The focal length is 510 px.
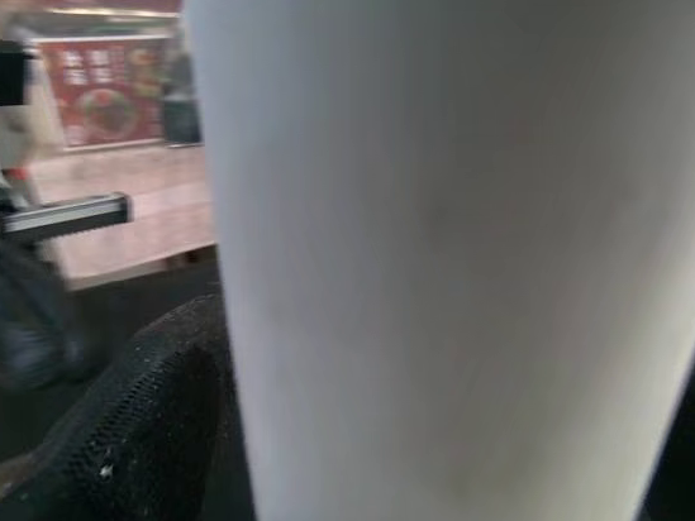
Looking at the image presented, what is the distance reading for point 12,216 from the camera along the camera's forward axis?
0.188 meters

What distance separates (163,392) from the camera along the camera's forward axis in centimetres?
6.7

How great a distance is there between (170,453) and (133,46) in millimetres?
683

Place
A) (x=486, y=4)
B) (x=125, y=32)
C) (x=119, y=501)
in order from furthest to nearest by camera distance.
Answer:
(x=125, y=32), (x=119, y=501), (x=486, y=4)

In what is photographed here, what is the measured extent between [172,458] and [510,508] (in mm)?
43

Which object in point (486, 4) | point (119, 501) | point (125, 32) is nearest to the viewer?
point (486, 4)

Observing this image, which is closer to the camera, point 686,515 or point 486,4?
point 486,4

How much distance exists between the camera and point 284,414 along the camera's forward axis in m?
0.062

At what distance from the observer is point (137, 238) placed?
711 millimetres

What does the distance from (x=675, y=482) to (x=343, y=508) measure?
0.044 meters

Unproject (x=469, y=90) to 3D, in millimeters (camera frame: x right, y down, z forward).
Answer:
(10, -14, 42)

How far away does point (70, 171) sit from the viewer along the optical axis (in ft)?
2.124

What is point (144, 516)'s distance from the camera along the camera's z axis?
64 mm

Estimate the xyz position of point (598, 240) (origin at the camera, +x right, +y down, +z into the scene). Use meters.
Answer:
(0.024, -0.002, 0.047)

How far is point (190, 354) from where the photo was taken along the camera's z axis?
0.072m

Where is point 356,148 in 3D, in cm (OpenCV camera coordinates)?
(0.1, -1.0, 4.7)

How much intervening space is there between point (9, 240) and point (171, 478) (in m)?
0.158

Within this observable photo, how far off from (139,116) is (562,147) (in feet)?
2.324

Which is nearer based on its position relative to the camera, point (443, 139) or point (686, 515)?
point (443, 139)

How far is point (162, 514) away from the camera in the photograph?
66 mm

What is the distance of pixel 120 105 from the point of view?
65.2 centimetres

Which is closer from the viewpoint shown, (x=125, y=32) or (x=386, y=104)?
(x=386, y=104)
